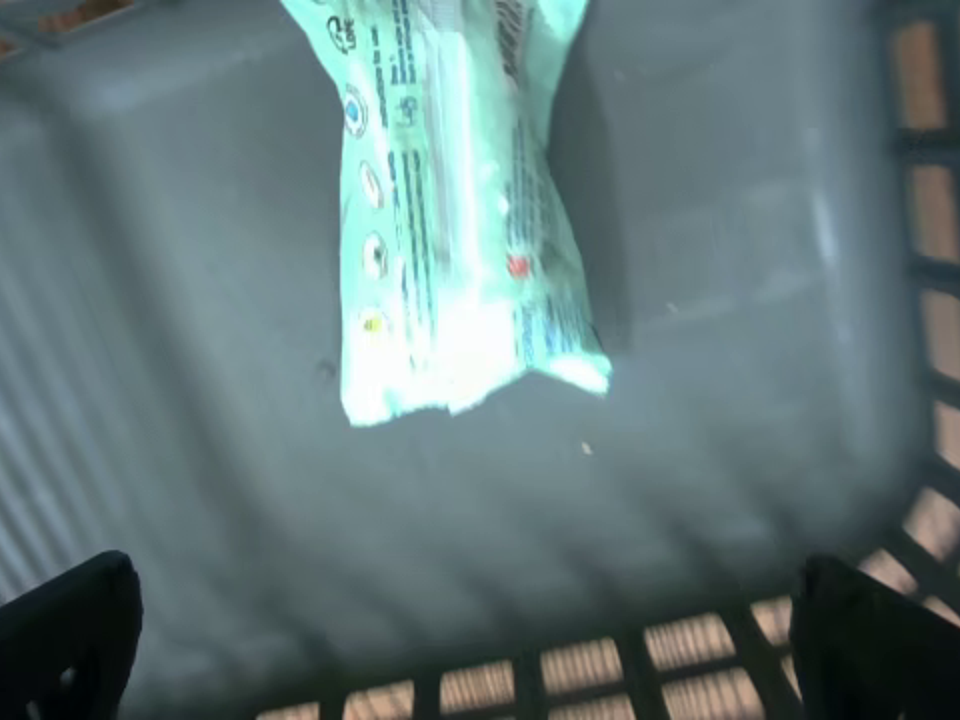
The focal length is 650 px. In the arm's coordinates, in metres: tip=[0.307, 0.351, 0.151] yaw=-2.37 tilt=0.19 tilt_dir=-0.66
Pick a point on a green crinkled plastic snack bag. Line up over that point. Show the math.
Green crinkled plastic snack bag: pixel (465, 289)
Spot straight below the gripper: (462, 400)
Gap right in the image ≈ 0.000 m
Gap up in the image ≈ 0.032 m
Image right, in the arm's axes = (cos(yaw), sin(yaw)) = (cos(-2.37), sin(-2.37)) = (-0.717, -0.697)
Image up, in the arm's axes = (-sin(yaw), cos(yaw)) = (0.697, -0.717)
Move = gap right * image right + gap up * image up = 0.000 * (-0.717, -0.697) + 0.032 * (0.697, -0.717) = (0.022, -0.023) m
Target = tip + move = (0.307, 0.351) + (0.022, -0.023) = (0.329, 0.328) m
Distance to move = sqrt(0.022^2 + (-0.023)^2) = 0.032 m
Lined up before moving (within 0.02 m)? 0.032 >= 0.02, so no
